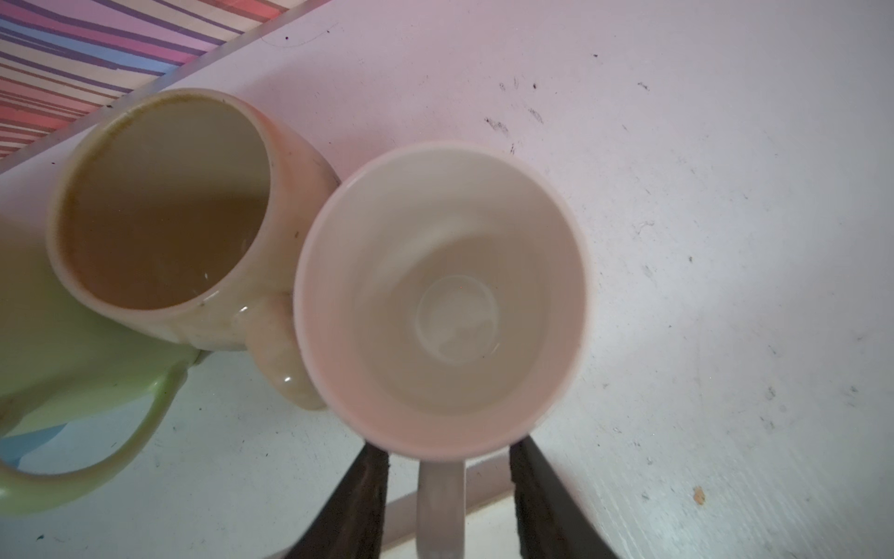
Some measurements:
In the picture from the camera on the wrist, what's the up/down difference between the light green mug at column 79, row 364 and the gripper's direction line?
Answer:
Up 0.005 metres.
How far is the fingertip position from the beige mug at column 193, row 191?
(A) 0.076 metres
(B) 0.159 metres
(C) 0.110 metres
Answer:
(B) 0.159 metres
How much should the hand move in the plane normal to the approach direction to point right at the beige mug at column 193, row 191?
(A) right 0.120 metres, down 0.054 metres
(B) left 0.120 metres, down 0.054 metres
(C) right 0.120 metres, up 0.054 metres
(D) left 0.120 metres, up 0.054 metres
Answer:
(D) left 0.120 metres, up 0.054 metres
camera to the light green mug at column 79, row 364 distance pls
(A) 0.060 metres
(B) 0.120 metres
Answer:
(B) 0.120 metres
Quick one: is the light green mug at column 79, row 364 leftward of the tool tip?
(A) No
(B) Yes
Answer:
(B) Yes
